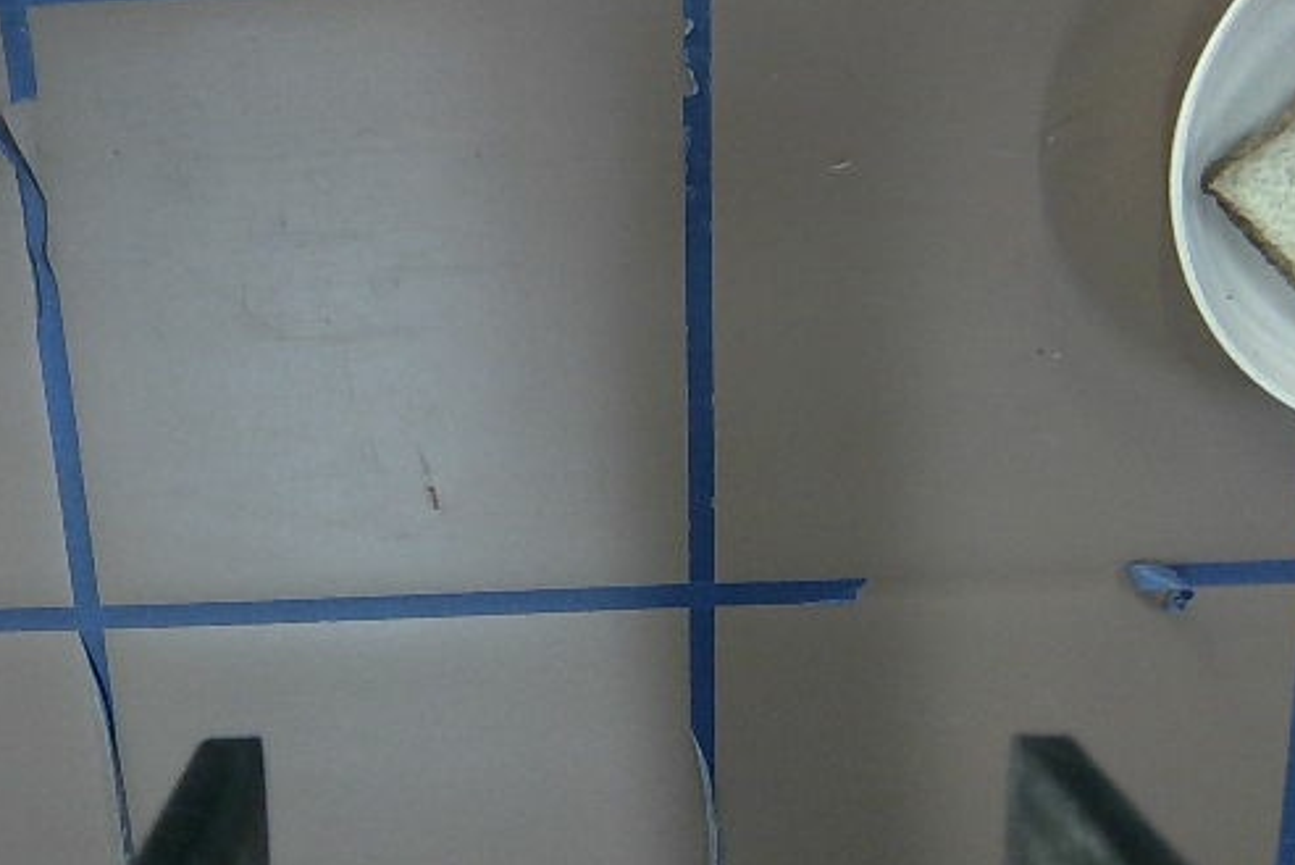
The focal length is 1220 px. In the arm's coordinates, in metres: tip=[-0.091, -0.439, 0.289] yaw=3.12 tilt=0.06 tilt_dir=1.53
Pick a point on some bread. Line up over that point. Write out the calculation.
Bread: at (1293, 182)
Spot straight below the gripper: (571, 344)
Gap right in the picture ≈ 0.249 m
Gap up in the picture ≈ 0.055 m
Picture right, in the arm's axes = (cos(yaw), sin(yaw)) = (cos(3.12), sin(3.12)) = (-1.000, 0.022)
Picture up, in the arm's axes = (-sin(yaw), cos(yaw)) = (-0.022, -1.000)
Move = gap right × picture right + gap up × picture up = 0.249 × (-1.000, 0.022) + 0.055 × (-0.022, -1.000) = (-0.250, -0.050) m
New position = tip + move = (-0.091, -0.439) + (-0.250, -0.050) = (-0.341, -0.489) m
Length of the move = √((-0.250)² + (-0.050)²) = 0.255 m
Lined up already (within 0.02 m)? 0.255 ≥ 0.02, so no
